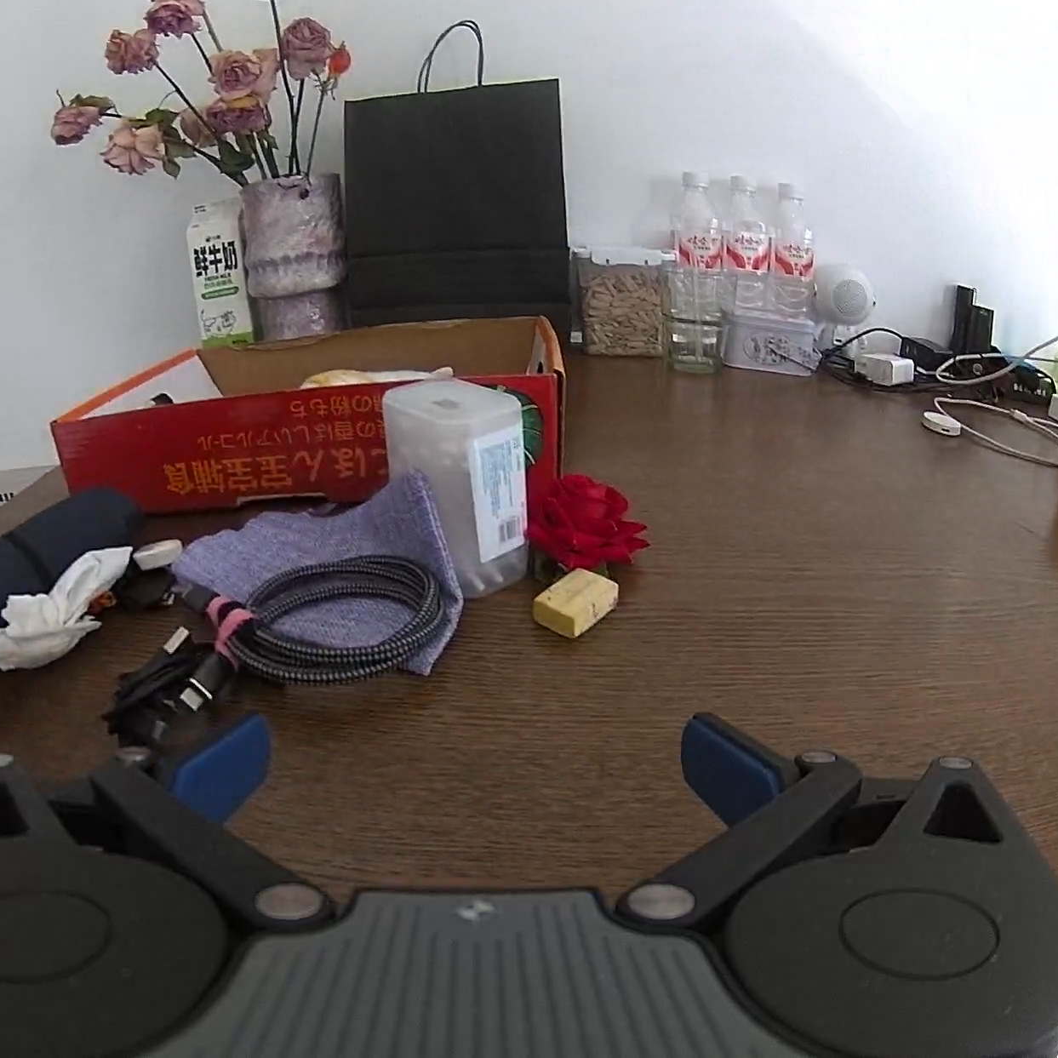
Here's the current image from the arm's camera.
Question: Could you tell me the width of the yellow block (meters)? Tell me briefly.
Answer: Looks like 0.025 meters.

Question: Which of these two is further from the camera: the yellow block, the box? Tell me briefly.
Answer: The box, I'd say.

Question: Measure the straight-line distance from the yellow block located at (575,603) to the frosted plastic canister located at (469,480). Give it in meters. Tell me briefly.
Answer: 0.066 meters

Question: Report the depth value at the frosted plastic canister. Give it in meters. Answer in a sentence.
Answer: It's about 0.254 meters away.

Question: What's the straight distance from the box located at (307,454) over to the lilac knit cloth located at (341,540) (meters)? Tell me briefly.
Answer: approx 0.060 meters

